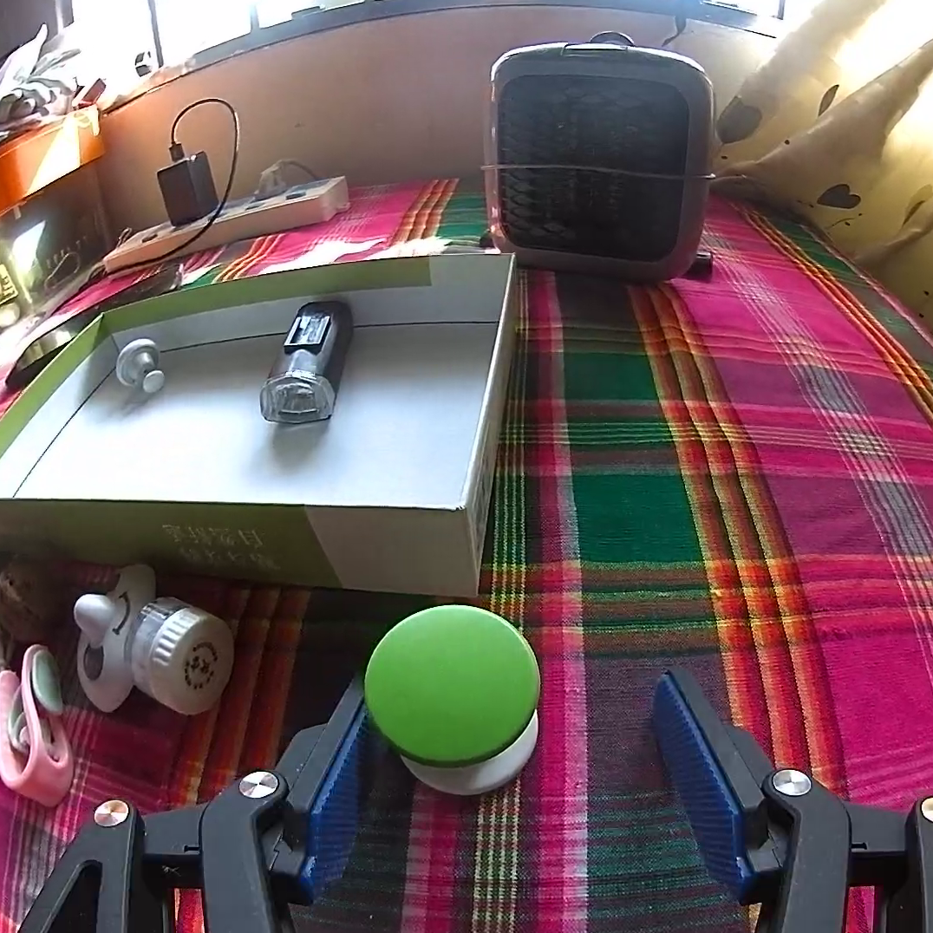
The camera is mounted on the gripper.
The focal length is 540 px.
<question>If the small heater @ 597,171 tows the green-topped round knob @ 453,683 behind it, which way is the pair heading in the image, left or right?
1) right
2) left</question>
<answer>1) right</answer>
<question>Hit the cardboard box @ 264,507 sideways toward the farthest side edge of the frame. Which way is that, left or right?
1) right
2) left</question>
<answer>1) right</answer>
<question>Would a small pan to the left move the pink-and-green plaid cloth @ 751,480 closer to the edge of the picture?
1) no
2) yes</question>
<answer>2) yes</answer>
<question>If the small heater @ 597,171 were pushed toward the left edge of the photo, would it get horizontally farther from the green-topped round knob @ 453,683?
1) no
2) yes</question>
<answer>1) no</answer>
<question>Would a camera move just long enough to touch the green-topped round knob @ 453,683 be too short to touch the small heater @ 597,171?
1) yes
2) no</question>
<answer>1) yes</answer>
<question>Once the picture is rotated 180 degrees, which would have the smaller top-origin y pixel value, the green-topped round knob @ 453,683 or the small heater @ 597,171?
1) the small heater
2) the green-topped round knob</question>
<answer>2) the green-topped round knob</answer>
